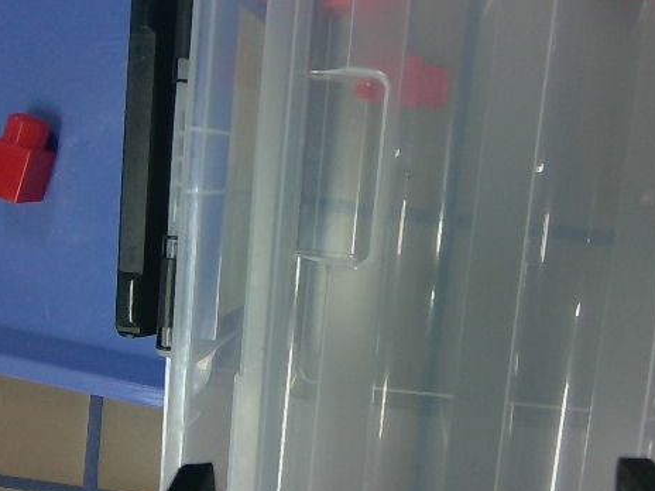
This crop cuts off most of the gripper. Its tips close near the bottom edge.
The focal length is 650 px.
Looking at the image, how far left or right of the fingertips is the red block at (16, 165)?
left: 244 mm
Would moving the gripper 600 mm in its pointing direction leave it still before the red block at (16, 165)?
no
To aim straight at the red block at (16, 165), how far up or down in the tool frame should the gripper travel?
up: 75 mm
